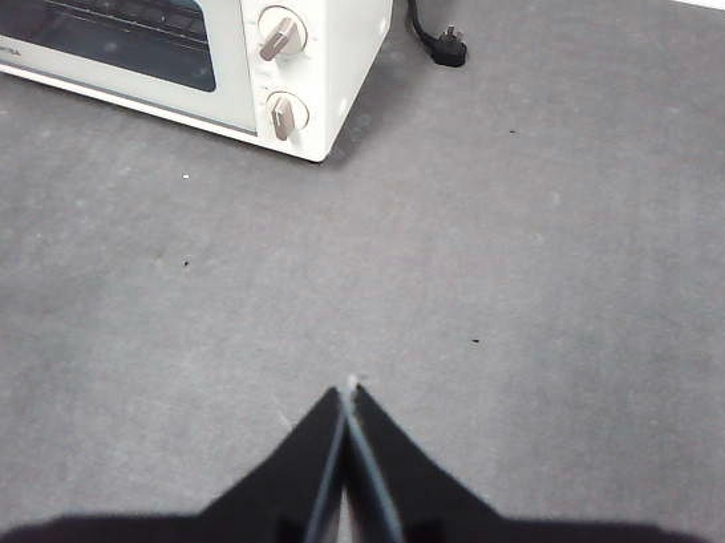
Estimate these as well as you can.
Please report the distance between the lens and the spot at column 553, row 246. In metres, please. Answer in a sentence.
Seen from the camera, the spot at column 553, row 246 lies at a depth of 0.537 m.

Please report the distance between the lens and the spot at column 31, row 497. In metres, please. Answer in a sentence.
Seen from the camera, the spot at column 31, row 497 lies at a depth of 0.394 m.

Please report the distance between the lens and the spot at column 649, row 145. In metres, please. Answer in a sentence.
Seen from the camera, the spot at column 649, row 145 lies at a depth of 0.612 m.

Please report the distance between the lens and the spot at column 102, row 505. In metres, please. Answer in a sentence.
Seen from the camera, the spot at column 102, row 505 lies at a depth of 0.395 m.

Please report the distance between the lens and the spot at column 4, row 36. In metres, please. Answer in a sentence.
Seen from the camera, the spot at column 4, row 36 lies at a depth of 0.532 m.

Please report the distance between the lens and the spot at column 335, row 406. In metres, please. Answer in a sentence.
Seen from the camera, the spot at column 335, row 406 lies at a depth of 0.116 m.

